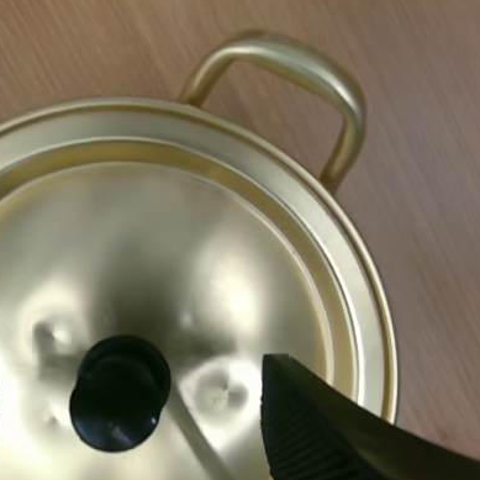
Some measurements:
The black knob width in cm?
The black knob measures 2.5 cm across.
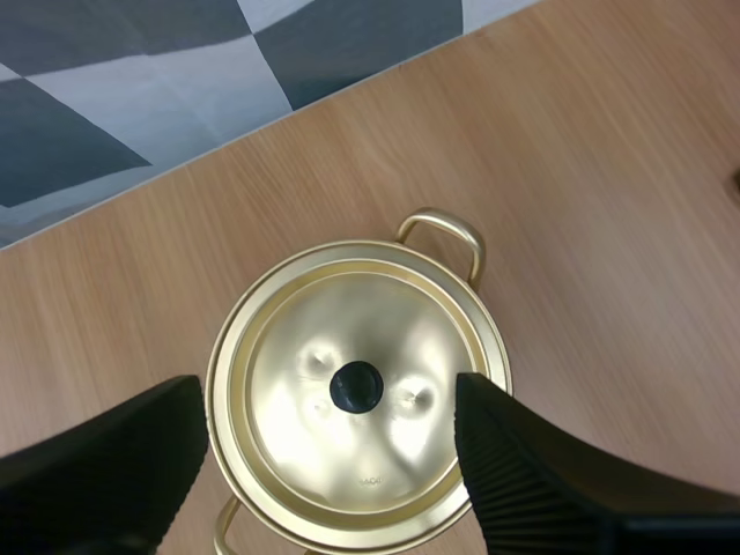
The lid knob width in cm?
The lid knob measures 2.9 cm across.
